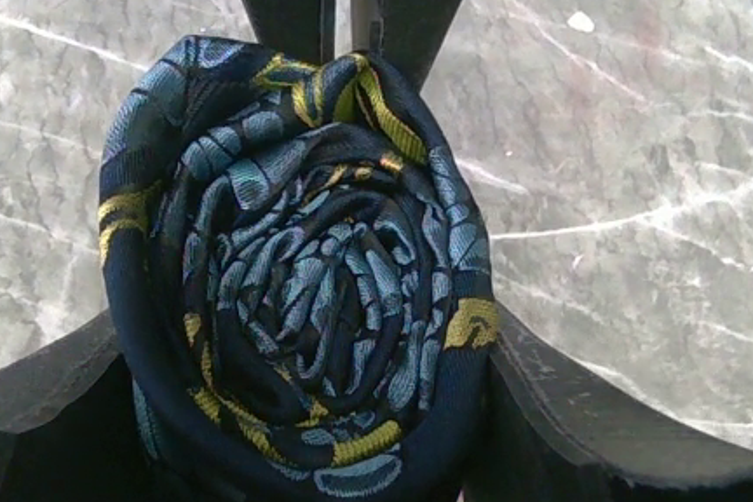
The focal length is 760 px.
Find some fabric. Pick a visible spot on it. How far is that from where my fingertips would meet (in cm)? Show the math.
Where the fingertips would meet: at (324, 293), depth ≈ 14.9 cm
Fabric: at (298, 251), depth ≈ 12.0 cm
Forward = object depth - fingertip depth = 12.0 - 14.9 = -2.9 cm
Right of the fingertips ≈ -0.3 cm
Down from the fingertips ≈ -1.0 cm
Straight-line distance = √(forward² + right² + down²) = √((-2.9)² + (-0.3)² + (-1.0)²) = 3.1 cm
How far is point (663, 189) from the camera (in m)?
0.261
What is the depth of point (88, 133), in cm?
27.6
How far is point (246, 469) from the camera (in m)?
0.093
